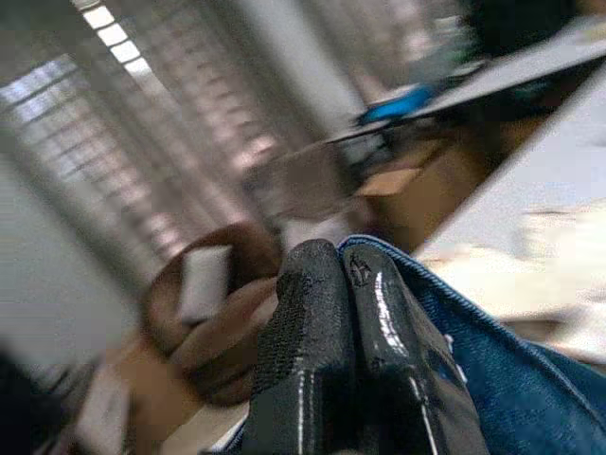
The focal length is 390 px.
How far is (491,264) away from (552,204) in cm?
17.2

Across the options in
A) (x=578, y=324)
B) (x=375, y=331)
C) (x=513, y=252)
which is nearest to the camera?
(x=375, y=331)

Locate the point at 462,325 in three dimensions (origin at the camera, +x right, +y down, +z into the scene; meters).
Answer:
(0.043, 0.026, 0.106)

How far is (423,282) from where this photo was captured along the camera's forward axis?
0.103 metres

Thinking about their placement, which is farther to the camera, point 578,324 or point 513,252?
point 513,252

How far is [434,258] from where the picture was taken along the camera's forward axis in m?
0.595

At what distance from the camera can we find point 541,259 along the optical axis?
0.477m

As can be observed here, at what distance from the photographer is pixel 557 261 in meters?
0.460

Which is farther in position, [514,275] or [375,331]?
[514,275]

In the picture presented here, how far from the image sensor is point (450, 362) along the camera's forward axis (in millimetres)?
67

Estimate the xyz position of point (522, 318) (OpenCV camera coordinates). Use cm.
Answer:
(22.1, 9.0, 39.3)

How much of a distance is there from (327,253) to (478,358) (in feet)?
0.180

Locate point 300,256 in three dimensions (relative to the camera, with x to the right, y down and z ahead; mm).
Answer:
(-1, 6, 84)

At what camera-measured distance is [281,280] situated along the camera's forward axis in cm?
8.1

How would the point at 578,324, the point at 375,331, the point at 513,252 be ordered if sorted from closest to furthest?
the point at 375,331 < the point at 578,324 < the point at 513,252

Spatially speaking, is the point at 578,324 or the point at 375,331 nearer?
the point at 375,331

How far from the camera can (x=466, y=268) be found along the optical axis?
0.518m

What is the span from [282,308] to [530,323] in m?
0.405

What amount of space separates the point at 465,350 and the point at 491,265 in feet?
1.472

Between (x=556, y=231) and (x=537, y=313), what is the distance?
17.8 centimetres

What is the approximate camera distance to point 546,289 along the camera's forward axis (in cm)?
38.3

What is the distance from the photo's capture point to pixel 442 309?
0.105 meters
